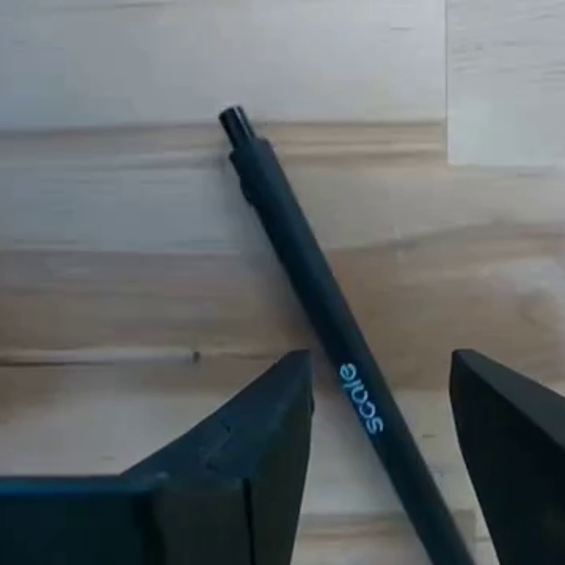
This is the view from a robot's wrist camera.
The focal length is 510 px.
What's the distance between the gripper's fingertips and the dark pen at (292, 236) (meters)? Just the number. 0.039
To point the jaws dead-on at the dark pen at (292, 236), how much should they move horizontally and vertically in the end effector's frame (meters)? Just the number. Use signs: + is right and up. -0.022, 0.026
